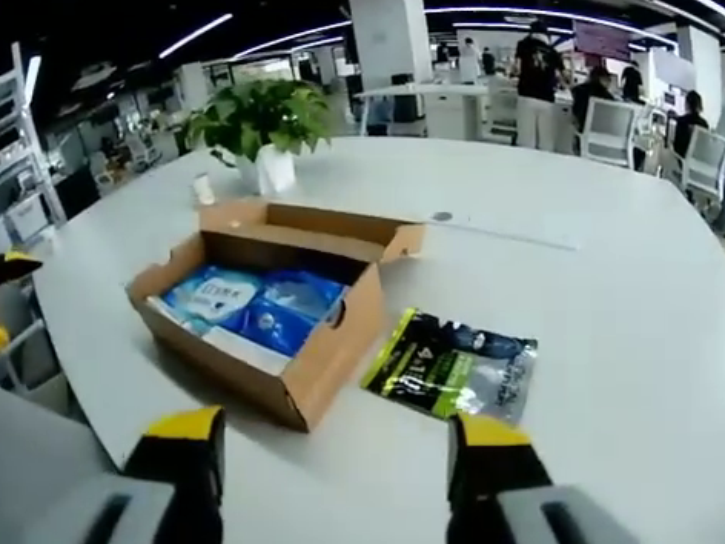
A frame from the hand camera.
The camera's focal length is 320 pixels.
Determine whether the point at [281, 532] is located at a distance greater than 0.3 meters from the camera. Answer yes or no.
No
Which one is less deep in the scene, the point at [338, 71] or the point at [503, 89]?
The point at [503, 89] sits closer.
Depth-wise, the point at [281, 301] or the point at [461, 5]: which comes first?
I'd say the point at [281, 301].
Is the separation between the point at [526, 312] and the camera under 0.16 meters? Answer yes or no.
No
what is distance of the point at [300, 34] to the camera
Looks like 4.92 meters.
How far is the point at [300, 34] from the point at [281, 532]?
My estimate is 6.80 meters.
